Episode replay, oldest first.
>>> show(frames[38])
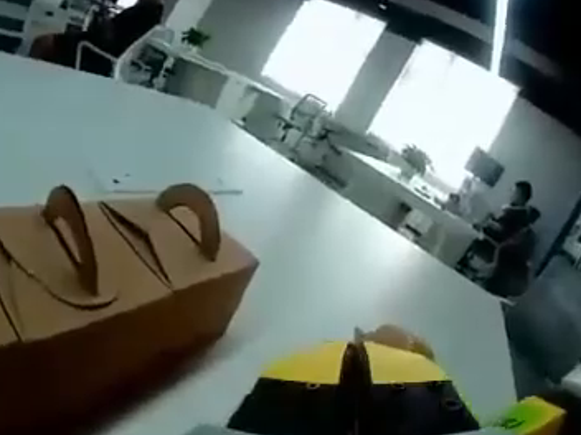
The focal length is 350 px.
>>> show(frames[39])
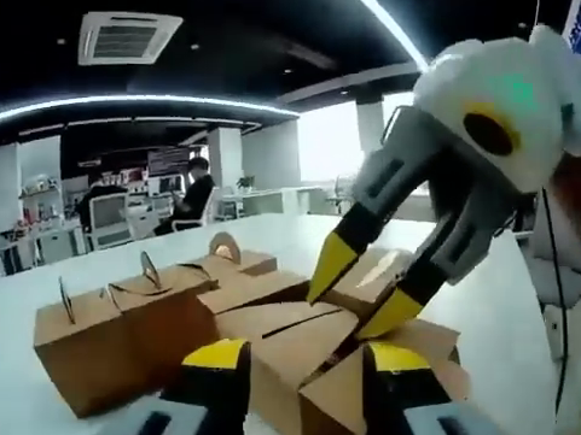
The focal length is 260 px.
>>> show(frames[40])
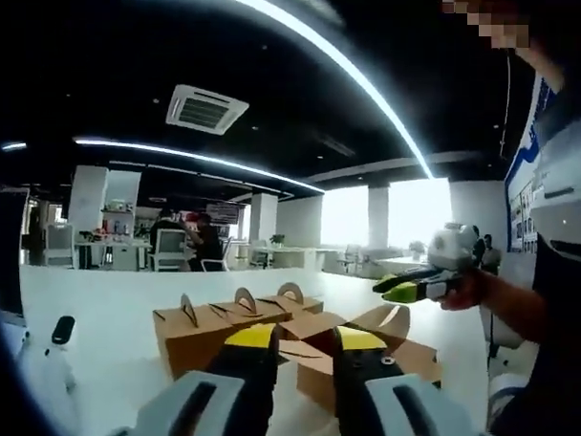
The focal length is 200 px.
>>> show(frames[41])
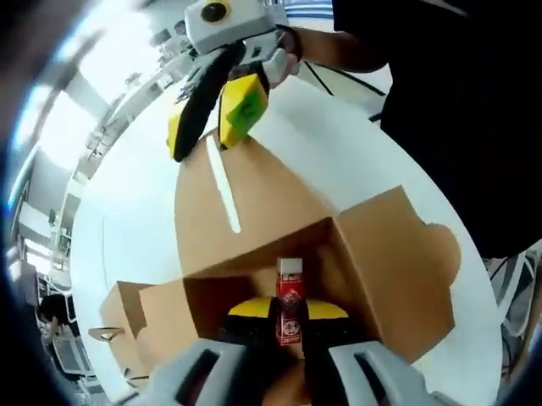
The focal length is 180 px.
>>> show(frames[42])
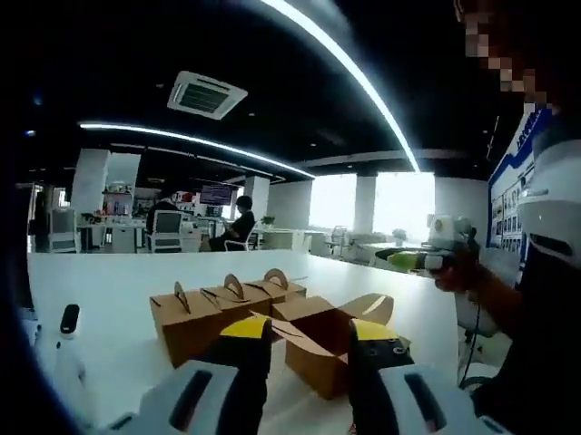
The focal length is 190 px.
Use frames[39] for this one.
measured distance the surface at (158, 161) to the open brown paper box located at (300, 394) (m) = 3.32
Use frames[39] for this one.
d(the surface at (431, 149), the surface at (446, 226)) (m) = 0.04
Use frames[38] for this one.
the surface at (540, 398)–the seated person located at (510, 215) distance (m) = 3.58
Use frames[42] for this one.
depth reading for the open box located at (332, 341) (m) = 0.29
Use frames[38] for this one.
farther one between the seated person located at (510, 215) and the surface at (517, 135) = surface at (517, 135)
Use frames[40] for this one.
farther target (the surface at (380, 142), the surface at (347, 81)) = surface at (380, 142)
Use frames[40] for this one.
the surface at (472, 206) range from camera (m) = 3.11
